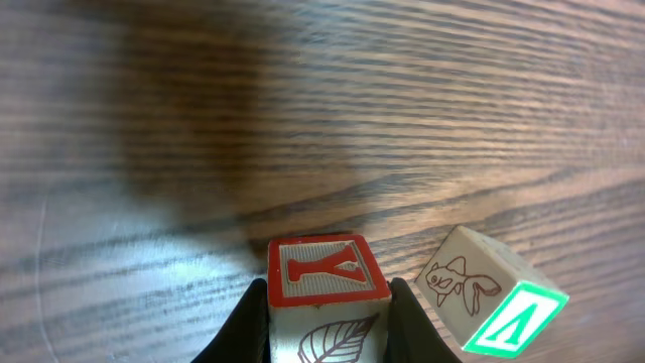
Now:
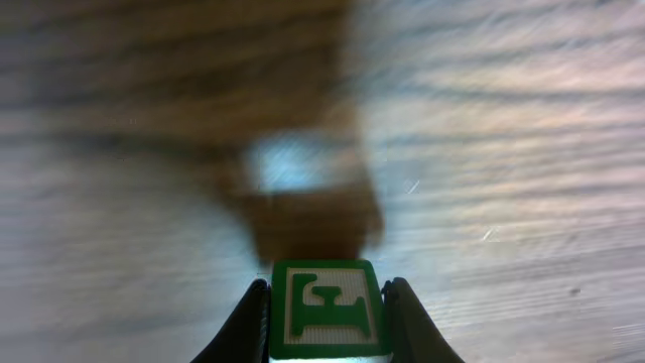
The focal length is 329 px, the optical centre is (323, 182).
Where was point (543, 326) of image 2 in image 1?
[471, 30]
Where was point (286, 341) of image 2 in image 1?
moved
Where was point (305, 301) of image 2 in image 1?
moved
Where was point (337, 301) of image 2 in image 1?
moved
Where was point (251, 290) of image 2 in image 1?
on the gripper
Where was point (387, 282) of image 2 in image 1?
on the gripper
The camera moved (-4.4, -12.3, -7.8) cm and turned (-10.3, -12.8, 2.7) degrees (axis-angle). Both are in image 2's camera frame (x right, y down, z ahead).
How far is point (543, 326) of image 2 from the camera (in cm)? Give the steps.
Same point in image 1: (471, 30)
Lens distortion: small
Corrected for the turn = (471, 30) rotated by (10.3, 12.8, -2.7) degrees = (586, -92)
Disparity in y = -92 − 326 = -418 px
Pixels from centre = -92 − 182 = -274 px
Depth = (focal length × move down − pixels from centre × move ahead) ÷ disparity = (329 × (-12.3) − (-274) × (-7.8)) ÷ (-418) = (-4046.7 − 2137.2) ÷ (-418) = -6183.9 ÷ (-418) = 14.8 cm
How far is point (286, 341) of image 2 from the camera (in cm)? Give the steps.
Same point in image 1: it moved, so can't triangulate
Depth by eye ≈ 7.8 cm
